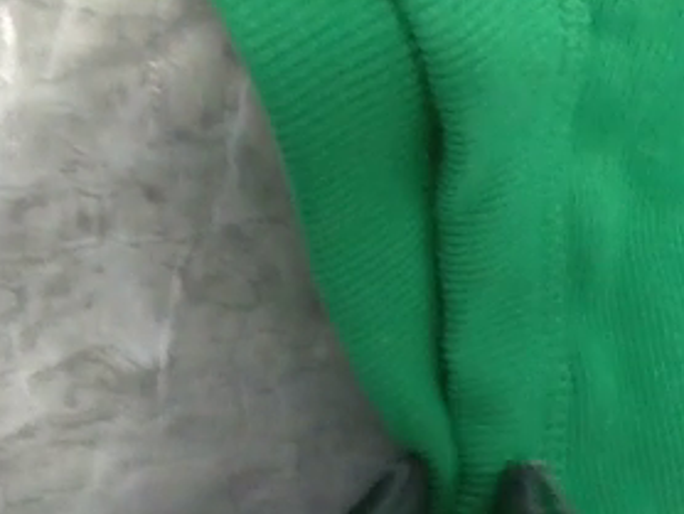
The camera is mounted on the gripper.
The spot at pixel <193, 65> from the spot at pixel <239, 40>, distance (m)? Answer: roughly 0.013 m
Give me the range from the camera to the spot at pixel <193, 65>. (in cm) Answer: The depth is 13.3 cm.
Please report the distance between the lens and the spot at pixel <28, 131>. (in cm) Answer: It's 12.7 cm away.
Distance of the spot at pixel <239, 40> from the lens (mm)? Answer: It's 122 mm away.
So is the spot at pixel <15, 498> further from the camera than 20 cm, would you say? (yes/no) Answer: no
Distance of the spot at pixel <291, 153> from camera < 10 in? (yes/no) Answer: yes
